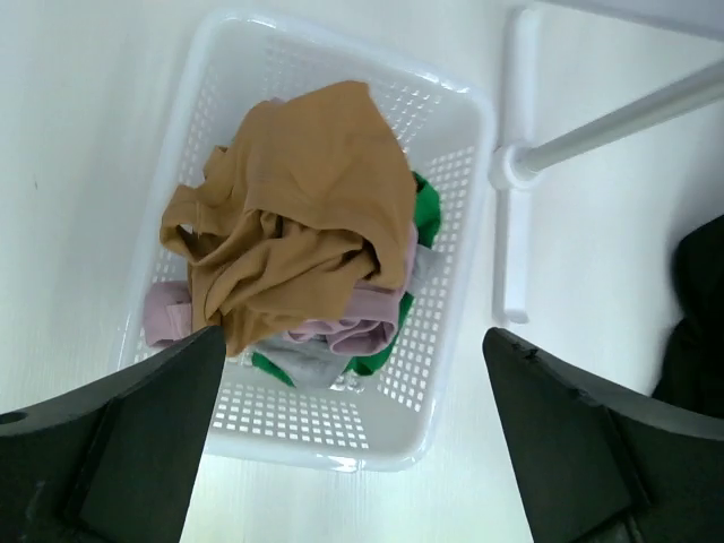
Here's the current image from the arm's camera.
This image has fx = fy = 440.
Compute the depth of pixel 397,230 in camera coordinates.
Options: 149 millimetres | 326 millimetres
326 millimetres

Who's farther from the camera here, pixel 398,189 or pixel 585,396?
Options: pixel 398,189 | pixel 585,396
pixel 398,189

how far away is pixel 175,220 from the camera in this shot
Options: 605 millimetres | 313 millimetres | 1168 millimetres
313 millimetres

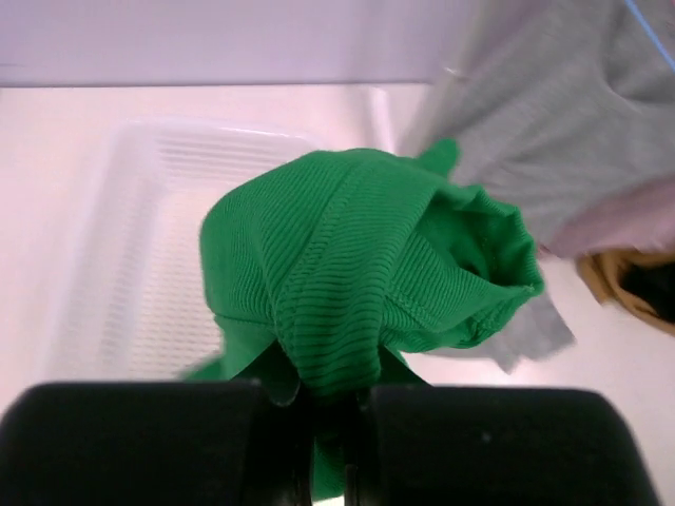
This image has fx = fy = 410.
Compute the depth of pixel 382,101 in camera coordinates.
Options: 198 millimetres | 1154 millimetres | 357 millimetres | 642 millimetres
642 millimetres

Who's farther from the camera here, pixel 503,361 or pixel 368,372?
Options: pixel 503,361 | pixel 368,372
pixel 503,361

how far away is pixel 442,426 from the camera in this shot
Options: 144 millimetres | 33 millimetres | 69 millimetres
33 millimetres

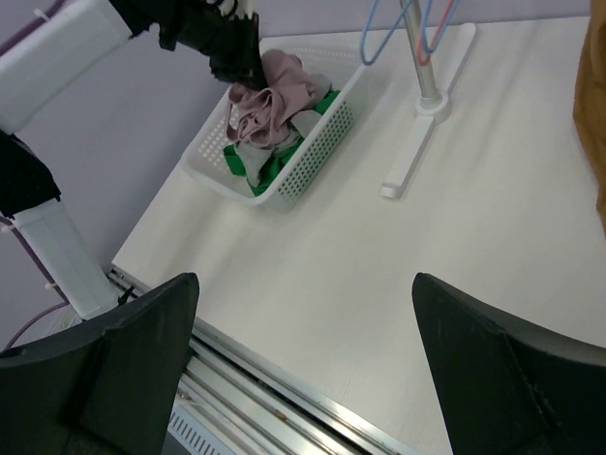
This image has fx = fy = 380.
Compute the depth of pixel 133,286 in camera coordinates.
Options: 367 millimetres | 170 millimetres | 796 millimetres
796 millimetres

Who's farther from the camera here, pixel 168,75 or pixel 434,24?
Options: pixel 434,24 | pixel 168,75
pixel 168,75

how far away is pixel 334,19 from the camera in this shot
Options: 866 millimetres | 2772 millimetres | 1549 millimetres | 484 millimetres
866 millimetres

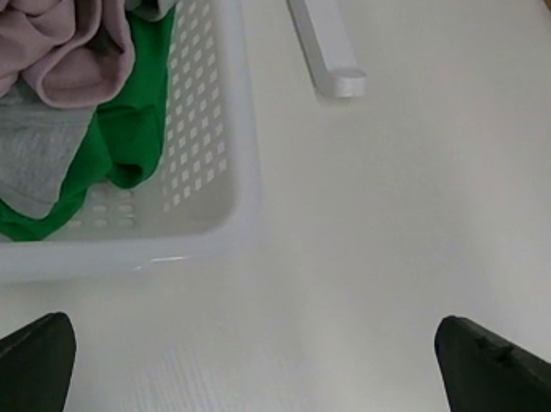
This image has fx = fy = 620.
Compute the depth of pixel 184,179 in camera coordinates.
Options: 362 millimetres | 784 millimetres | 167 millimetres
362 millimetres

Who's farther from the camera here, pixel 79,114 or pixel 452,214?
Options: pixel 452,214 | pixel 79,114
pixel 452,214

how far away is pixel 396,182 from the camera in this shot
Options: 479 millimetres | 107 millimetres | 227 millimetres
479 millimetres

